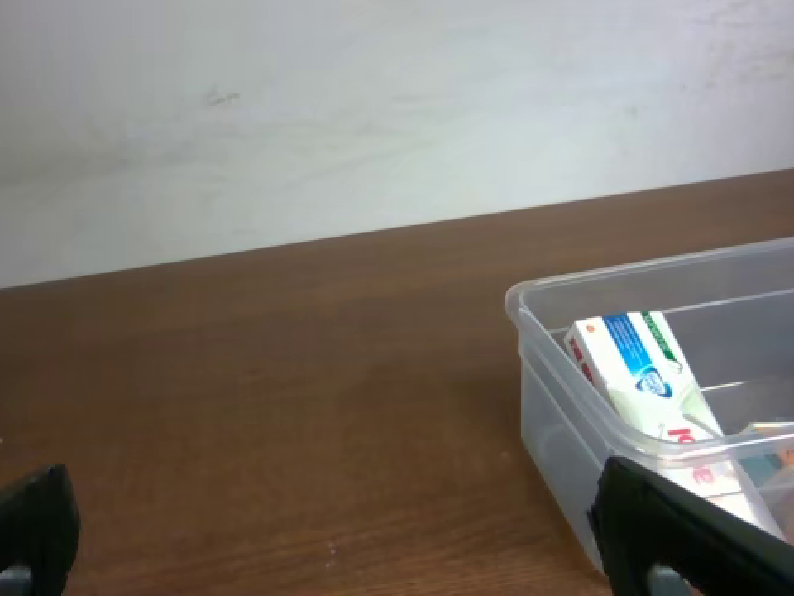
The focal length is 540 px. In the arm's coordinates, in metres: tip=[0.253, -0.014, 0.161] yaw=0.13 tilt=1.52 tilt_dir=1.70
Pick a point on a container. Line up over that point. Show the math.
Container: at (763, 303)
Where the gripper would land: below the image
Error right in the image ~ 0.243 m
Error up in the image ~ 0.209 m
Image right, in the arm's axes = (cos(yaw), sin(yaw)) = (cos(0.13), sin(0.13)) = (0.992, 0.130)
Image up, in the arm's axes = (-sin(yaw), cos(yaw)) = (-0.130, 0.992)
Move = error right * image right + error up * image up = 0.243 * (0.992, 0.130) + 0.209 * (-0.130, 0.992) = (0.214, 0.239) m
Target = tip + move = (0.253, -0.014) + (0.214, 0.239) = (0.467, 0.225) m
Distance to move = sqrt(0.214**2 + 0.239**2) = 0.321 m
Lined up already (within 0.02 m)? 0.321 >= 0.02, so no
